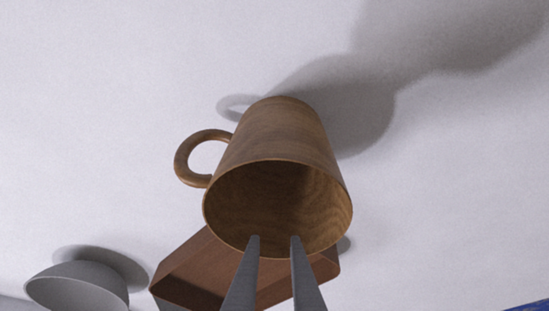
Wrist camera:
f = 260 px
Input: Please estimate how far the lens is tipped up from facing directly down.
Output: 37°
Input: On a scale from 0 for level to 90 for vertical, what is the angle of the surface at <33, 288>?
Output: 70°
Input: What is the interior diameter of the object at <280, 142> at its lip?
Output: 94 millimetres
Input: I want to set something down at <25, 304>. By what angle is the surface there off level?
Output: 90°
